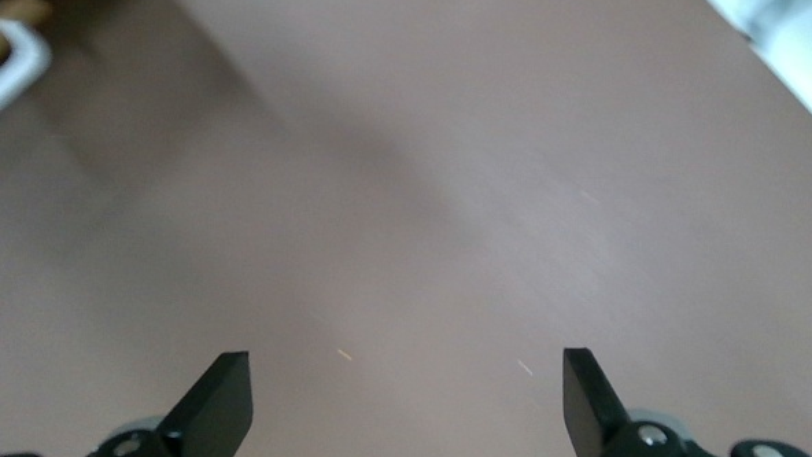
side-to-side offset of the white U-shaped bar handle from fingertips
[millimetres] Left 277 millimetres
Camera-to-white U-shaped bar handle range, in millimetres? 369 millimetres
